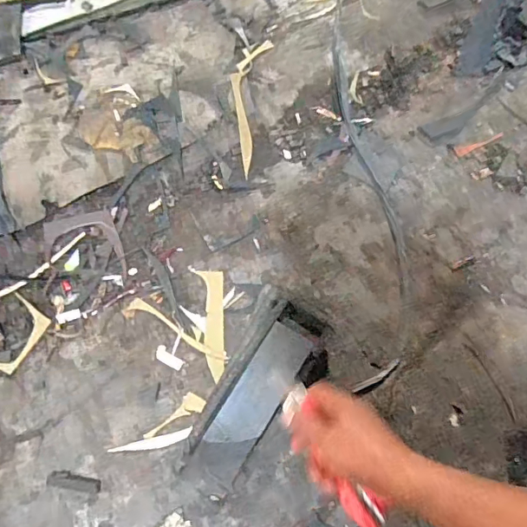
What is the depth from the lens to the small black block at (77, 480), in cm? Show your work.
Edges: (47, 476), (101, 486)
Physical size parallel to the image plane ≈ 6.2 cm
Apparent size = √((101 − 47)² + (486 − 476)²) = 55 px
Focal length ≈ 480 px
Distance = focal length × physical size / apparent size = 480 × 6.2 / 55 = 54.1 cm
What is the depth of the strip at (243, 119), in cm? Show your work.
Edges: (270, 41), (244, 177)
Physical size parallel to the image plane ≈ 20.3 cm
Apparent size = √((270 − 244)² + (177 − 41)²) = 138 px
Distance = focal length × physical size / apparent size = 480 × 20.3 / 138 = 70.6 cm
